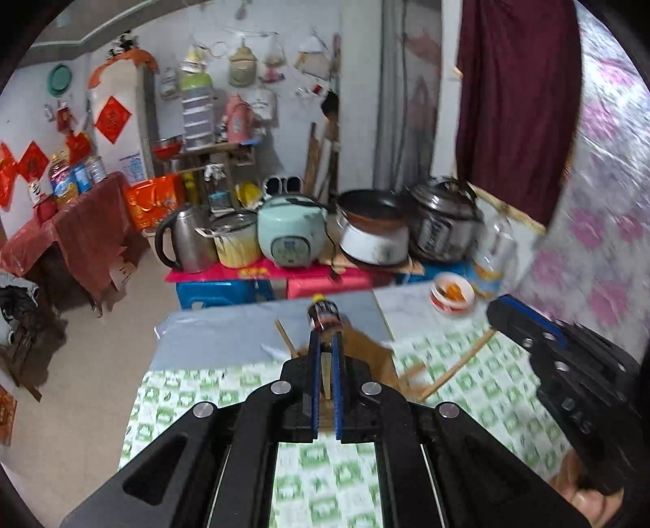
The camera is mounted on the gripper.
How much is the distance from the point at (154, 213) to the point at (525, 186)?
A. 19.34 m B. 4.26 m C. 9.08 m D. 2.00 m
D
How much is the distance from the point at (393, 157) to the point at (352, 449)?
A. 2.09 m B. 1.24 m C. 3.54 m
A
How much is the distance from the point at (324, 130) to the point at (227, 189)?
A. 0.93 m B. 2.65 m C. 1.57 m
A
